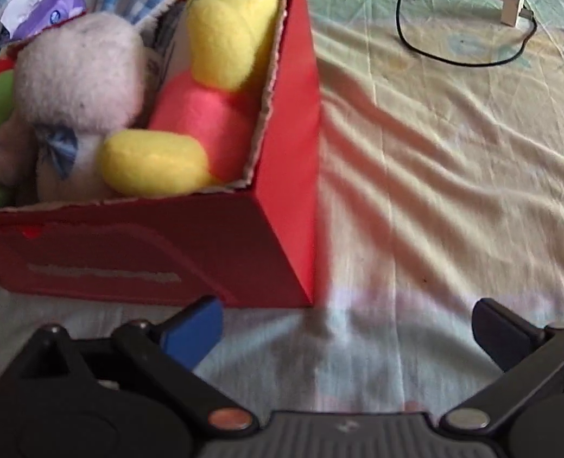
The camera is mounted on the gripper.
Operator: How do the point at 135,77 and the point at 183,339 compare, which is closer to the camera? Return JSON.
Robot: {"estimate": "point at 183,339"}
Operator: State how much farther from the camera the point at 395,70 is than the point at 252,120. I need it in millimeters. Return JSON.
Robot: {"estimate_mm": 161}
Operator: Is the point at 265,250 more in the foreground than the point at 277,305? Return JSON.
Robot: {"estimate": true}
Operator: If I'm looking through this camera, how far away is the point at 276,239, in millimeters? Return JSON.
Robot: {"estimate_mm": 173}
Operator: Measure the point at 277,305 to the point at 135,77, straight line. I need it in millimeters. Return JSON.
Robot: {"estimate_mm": 155}
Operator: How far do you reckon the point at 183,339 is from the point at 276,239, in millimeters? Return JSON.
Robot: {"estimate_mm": 72}
